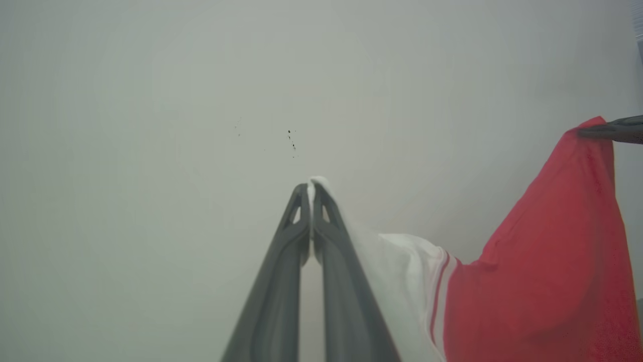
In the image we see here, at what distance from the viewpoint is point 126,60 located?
390mm

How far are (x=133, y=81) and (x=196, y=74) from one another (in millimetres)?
101

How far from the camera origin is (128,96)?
0.390 meters

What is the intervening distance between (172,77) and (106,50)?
0.361 ft

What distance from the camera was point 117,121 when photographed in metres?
0.388

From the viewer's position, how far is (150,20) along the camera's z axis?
0.396 m

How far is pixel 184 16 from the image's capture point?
1.323ft

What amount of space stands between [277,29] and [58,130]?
1.304ft

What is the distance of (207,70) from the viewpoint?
409mm

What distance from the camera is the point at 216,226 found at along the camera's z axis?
429 mm

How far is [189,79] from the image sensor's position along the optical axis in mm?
405

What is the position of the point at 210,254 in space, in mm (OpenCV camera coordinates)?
(-197, 145, 430)

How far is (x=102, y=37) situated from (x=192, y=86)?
163 millimetres

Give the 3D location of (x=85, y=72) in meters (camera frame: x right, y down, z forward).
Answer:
(-0.385, -0.163, 0.380)

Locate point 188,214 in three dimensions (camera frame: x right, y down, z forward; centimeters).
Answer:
(-22.5, 7.1, 41.2)

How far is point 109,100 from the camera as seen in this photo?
38.6cm
